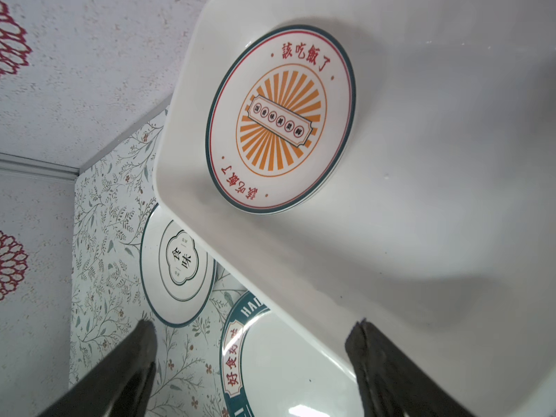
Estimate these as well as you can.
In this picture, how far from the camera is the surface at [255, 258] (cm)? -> 23.3 centimetres
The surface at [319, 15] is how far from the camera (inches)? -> 9.1 inches
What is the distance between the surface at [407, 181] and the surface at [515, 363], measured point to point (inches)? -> 4.8 inches
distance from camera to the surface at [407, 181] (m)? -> 0.206 metres
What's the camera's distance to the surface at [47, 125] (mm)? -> 463 millimetres
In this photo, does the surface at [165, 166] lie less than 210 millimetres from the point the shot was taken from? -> No
